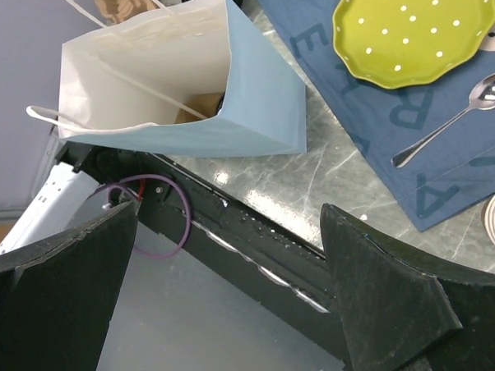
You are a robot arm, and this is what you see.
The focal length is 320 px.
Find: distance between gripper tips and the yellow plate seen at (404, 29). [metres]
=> 0.434
